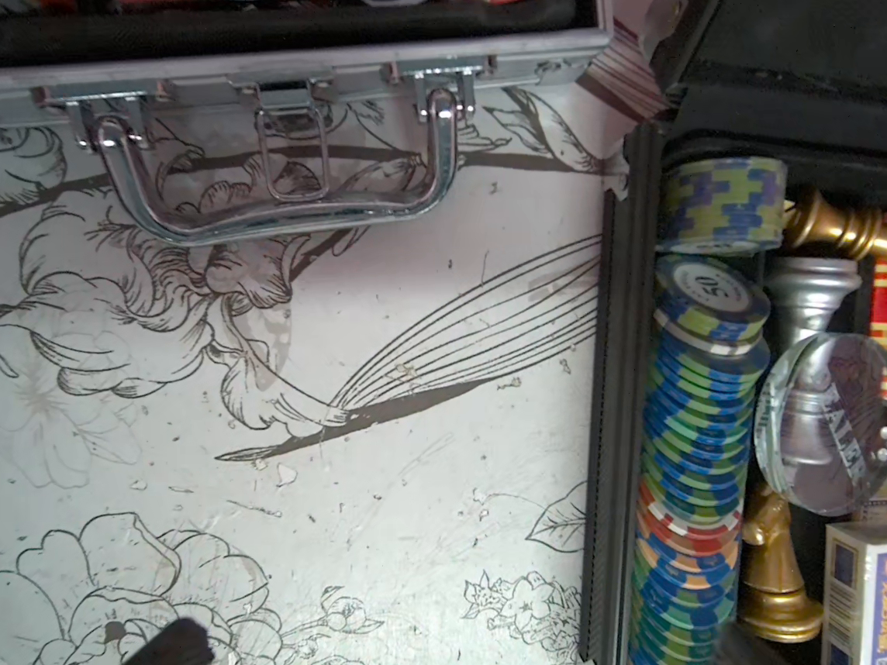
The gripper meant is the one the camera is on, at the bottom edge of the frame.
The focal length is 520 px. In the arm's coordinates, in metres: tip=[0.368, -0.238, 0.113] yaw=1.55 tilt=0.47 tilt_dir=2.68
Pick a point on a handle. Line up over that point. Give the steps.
Handle: pixel (275, 215)
Spot straight below the gripper: (403, 487)
Error right in the image: about -0.042 m
Error up in the image: about 0.089 m
Image right, in the arm's axes = (cos(yaw), sin(yaw)) = (cos(1.55), sin(1.55)) = (0.021, 1.000)
Image up, in the arm's axes = (-sin(yaw), cos(yaw)) = (-1.000, 0.021)
Move = error right * image right + error up * image up = -0.042 * (0.021, 1.000) + 0.089 * (-1.000, 0.021) = (-0.090, -0.040) m
Target = tip + move = (0.368, -0.238) + (-0.090, -0.040) = (0.278, -0.278) m
Distance to move = sqrt((-0.090)^2 + (-0.040)^2) = 0.098 m
Lined up before the move (within 0.02 m)? 0.098 >= 0.02, so no
